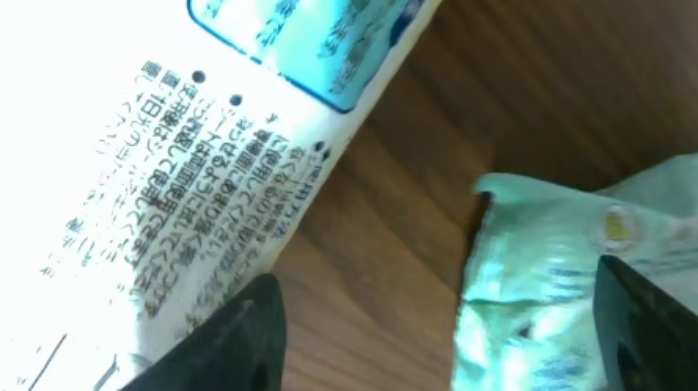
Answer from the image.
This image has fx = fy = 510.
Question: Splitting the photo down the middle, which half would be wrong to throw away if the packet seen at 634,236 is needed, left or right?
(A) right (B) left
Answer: (A) right

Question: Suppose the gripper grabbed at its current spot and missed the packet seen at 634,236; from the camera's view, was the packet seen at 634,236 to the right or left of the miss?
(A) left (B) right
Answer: (B) right

